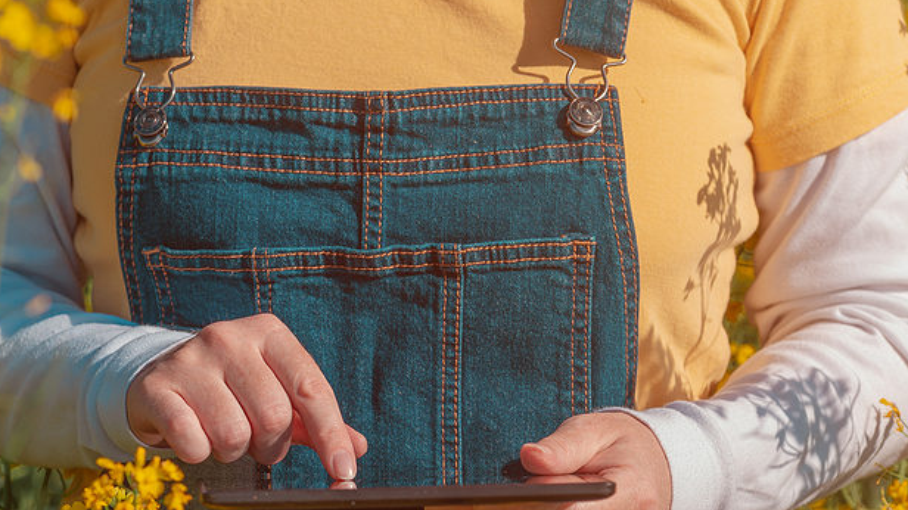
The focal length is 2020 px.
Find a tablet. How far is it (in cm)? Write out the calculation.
Position in the image: (398, 495)
Endpoints: (201, 501), (613, 490)
Apparent span = √((613 - 201)² + (501 - 490)²) = 412 px
Real span ≈ 20.1 cm
Distance = focal length · real span / apparent span = 2020 · 20.1 / 412 = 98.5 cm
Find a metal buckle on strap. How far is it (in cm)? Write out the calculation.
Position in the image: (581, 105)
Endpoints: (557, 37), (585, 137)
Apparent span = √((585 - 557)² + (137 - 37)²) = 104 px
Real span ≈ 6.1 cm
Distance = focal length · real span / apparent span = 2020 · 6.1 / 104 = 118.5 cm
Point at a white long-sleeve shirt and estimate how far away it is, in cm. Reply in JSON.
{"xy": [720, 450], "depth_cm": 114.5}
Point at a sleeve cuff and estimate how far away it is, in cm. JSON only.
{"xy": [687, 469], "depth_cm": 112.5}
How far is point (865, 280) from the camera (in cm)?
123.0
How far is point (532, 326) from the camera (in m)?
1.183
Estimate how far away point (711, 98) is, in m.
1.210
